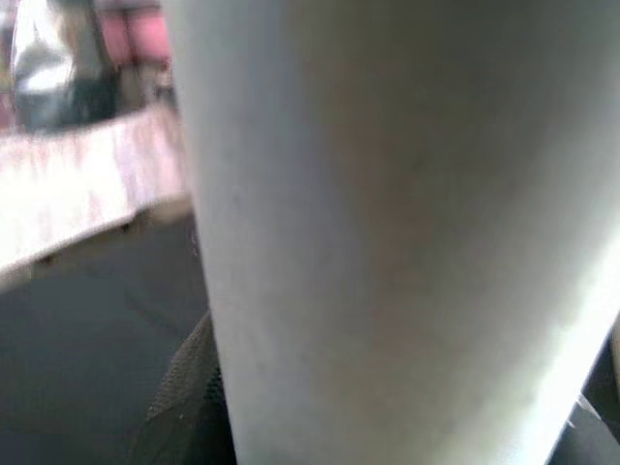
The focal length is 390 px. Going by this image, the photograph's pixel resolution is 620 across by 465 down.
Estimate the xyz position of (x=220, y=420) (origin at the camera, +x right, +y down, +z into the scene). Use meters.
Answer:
(-0.015, 0.032, 0.064)

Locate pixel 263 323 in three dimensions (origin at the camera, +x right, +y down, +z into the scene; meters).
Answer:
(-0.007, 0.013, 0.055)

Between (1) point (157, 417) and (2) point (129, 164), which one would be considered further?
(2) point (129, 164)

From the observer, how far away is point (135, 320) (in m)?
0.248

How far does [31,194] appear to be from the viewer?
736 mm

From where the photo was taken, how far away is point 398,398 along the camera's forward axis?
0.053 meters

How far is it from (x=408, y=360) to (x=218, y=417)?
1.33 inches

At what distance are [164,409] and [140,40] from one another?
94.1 cm

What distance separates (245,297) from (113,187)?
2.923 feet

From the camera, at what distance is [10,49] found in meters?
0.665

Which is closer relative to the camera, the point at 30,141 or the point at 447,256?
the point at 447,256

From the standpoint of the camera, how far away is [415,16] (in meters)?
0.036

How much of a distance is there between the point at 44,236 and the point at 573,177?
0.914 m

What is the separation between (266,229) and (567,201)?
0.034m

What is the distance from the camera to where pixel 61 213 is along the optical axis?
779 mm

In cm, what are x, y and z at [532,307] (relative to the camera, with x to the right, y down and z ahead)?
(2.7, 1.0, 4.8)

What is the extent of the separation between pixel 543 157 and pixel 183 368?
63 mm

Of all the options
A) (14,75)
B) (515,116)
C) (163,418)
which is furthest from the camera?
(14,75)

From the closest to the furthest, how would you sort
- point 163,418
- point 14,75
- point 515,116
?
point 515,116 < point 163,418 < point 14,75

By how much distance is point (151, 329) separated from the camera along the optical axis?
239 mm

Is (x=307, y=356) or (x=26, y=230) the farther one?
(x=26, y=230)

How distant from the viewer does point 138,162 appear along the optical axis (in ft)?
2.816

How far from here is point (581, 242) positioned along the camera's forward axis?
0.149 ft
